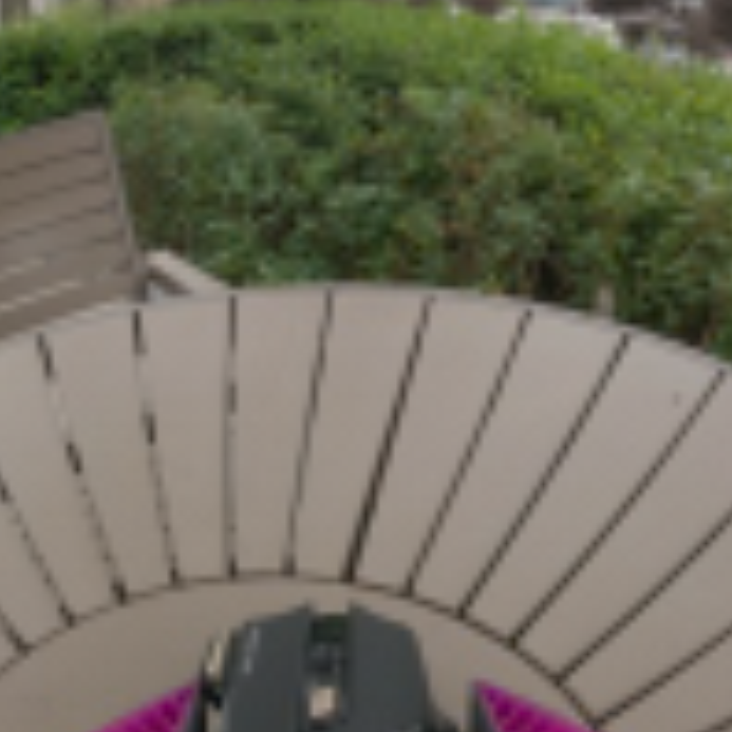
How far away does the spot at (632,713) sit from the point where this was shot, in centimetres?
approximately 19.0 cm
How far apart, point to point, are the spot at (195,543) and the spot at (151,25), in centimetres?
approximately 368.2 cm
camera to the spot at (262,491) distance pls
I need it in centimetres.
approximately 29.3 cm
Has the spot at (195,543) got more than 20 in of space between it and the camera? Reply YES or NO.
NO
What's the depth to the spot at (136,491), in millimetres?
approximately 291 mm
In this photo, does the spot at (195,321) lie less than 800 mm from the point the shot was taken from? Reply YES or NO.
YES
